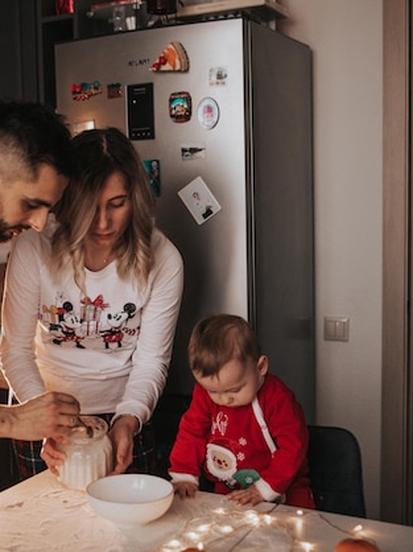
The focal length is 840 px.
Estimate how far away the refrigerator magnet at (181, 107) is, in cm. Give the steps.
Endpoints: (180, 91), (180, 123)
True size: about 9.6 cm
Size in pixels = 123 - 91 = 32 px
Distance from the camera = focal length * true size / size in pixels = 840 * 9.6 / 32 = 252.0 cm
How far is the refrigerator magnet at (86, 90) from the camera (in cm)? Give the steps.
Endpoints: (70, 93), (101, 88)
True size: about 10.1 cm
Size in pixels = sqrt((101 - 70)^2 + (93 - 88)^2) = 31 px
Distance from the camera = focal length * true size / size in pixels = 840 * 10.1 / 31 = 273.7 cm
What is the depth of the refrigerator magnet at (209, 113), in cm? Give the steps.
Endpoints: (208, 97), (208, 130)
True size: about 9.9 cm
Size in pixels = 130 - 97 = 33 px
Distance from the camera = focal length * true size / size in pixels = 840 * 9.9 / 33 = 252.0 cm
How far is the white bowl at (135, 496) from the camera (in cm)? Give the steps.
Endpoints: (88, 499), (173, 499)
True size: about 16.2 cm
Size in pixels = 173 - 88 = 85 px
Distance from the camera = focal length * true size / size in pixels = 840 * 16.2 / 85 = 160.1 cm
